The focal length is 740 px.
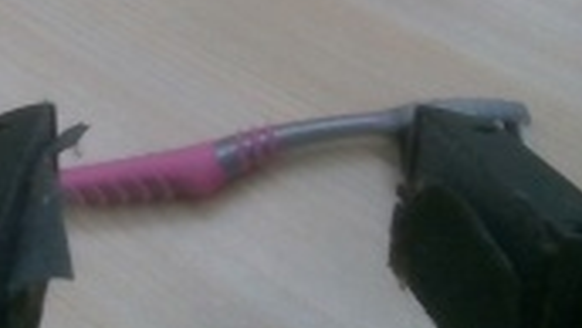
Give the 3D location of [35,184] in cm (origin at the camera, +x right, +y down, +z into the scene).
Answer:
(-3.0, 0.3, 8.4)

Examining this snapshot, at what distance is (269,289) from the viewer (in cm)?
15.8

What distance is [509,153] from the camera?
0.294 ft

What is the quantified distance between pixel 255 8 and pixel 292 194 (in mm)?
55

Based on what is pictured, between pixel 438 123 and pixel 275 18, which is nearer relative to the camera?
pixel 438 123

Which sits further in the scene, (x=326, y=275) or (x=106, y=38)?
(x=106, y=38)

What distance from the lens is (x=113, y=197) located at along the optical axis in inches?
6.43

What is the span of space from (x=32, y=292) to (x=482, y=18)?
0.490 feet

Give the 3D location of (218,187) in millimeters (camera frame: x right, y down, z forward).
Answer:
(-17, 5, 167)

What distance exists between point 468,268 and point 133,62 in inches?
4.70

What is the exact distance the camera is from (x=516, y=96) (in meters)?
0.19

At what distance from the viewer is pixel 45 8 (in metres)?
0.19

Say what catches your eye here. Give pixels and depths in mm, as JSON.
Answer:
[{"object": "pink toothbrush", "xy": [126, 180], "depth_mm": 161}]

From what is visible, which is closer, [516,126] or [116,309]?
[116,309]

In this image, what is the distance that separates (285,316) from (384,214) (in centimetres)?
3.2

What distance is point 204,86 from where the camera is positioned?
18.2cm

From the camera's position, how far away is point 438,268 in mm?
95

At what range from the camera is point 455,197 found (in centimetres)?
9.0
